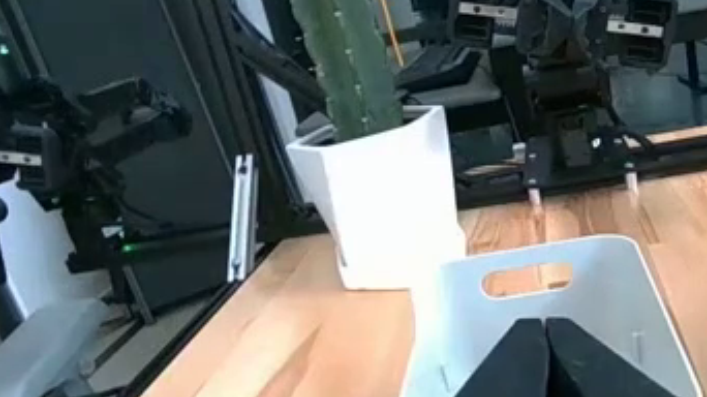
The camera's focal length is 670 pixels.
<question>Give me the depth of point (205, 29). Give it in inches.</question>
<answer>roughly 29.7 inches</answer>
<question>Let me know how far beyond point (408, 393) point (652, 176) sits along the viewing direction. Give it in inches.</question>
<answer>roughly 14.0 inches</answer>
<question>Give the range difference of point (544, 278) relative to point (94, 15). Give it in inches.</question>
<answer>roughly -87.7 inches</answer>
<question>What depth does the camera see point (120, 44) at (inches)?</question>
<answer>roughly 107.3 inches</answer>
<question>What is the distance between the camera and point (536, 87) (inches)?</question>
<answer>roughly 27.6 inches</answer>
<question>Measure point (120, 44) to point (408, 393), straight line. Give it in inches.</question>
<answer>roughly 103.3 inches</answer>
